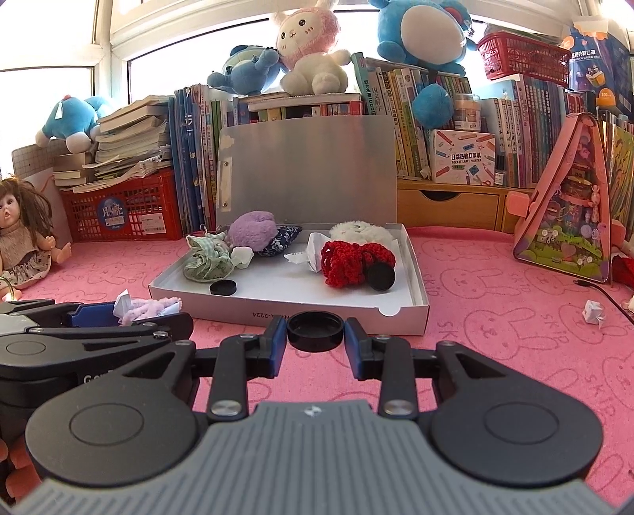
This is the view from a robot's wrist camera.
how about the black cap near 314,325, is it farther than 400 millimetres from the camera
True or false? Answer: false
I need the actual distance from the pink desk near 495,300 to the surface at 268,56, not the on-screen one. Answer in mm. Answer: 540
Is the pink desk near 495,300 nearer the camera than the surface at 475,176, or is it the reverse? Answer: pink desk near 495,300
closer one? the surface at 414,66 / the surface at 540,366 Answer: surface at 540,366
